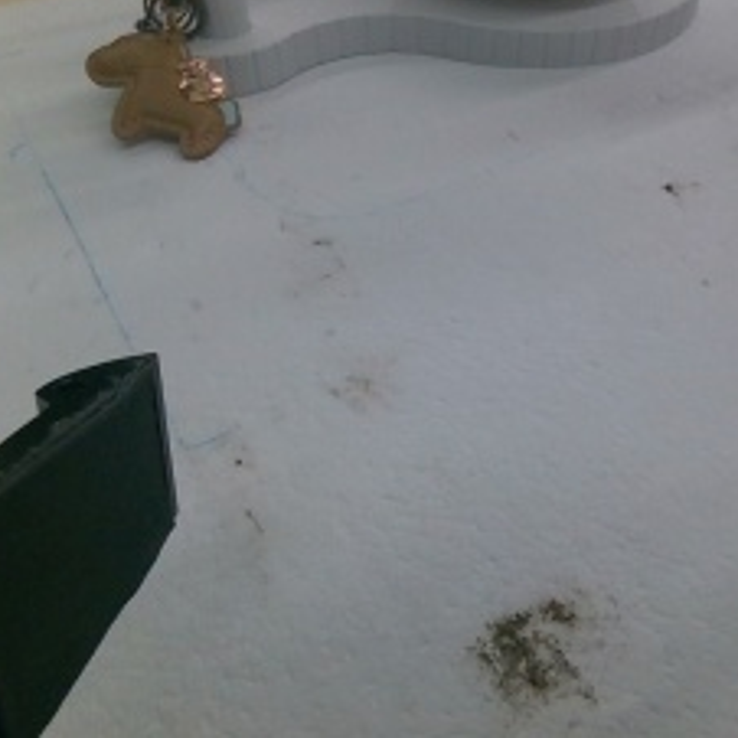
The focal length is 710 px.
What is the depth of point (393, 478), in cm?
16.0
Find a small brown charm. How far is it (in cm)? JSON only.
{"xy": [174, 106], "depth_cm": 23.8}
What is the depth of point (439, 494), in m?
0.158
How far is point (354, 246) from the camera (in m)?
0.211
